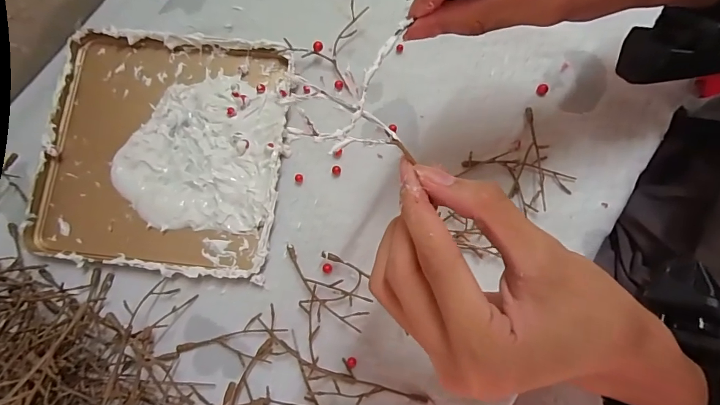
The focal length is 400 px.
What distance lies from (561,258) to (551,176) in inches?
6.43

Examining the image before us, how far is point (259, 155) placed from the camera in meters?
0.317

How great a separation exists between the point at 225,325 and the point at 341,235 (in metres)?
0.108

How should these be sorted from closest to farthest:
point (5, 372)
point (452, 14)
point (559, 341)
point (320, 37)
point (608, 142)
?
point (559, 341)
point (452, 14)
point (5, 372)
point (608, 142)
point (320, 37)

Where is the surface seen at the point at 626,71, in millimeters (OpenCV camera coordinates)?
(168, -82, 253)

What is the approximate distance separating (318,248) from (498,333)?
0.578 ft

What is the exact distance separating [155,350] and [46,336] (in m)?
0.068

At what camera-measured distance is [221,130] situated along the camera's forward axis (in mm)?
323

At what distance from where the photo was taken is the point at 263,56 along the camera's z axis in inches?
13.26

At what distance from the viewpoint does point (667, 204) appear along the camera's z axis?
395 millimetres

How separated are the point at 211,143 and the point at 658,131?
0.352 metres

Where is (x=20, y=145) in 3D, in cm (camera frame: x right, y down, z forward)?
(-29.3, -4.9, 34.6)

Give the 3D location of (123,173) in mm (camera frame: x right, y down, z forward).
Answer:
(-188, -23, 319)

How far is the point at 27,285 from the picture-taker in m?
0.301

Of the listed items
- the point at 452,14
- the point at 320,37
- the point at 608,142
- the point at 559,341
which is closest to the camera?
the point at 559,341

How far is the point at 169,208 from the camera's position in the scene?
31.3 cm

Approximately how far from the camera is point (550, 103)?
1.047 ft

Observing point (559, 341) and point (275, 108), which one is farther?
point (275, 108)

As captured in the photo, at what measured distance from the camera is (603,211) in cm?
29.9

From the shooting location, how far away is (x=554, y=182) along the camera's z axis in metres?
0.307

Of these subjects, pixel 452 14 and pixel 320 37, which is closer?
pixel 452 14

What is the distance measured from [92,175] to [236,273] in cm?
15.0

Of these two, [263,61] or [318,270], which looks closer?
[318,270]
